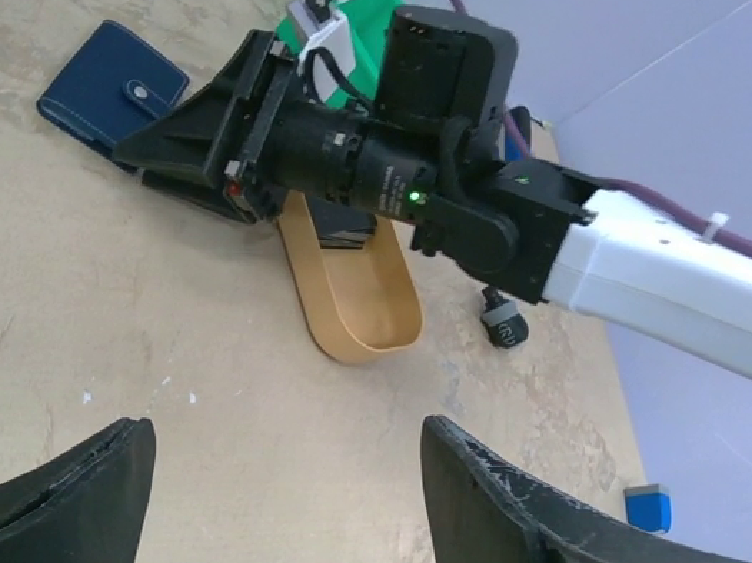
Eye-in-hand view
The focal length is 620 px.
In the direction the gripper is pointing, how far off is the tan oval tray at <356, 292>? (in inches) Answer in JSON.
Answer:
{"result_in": 12.1}
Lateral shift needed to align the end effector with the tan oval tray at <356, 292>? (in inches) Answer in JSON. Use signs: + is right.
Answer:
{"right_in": 1.7}
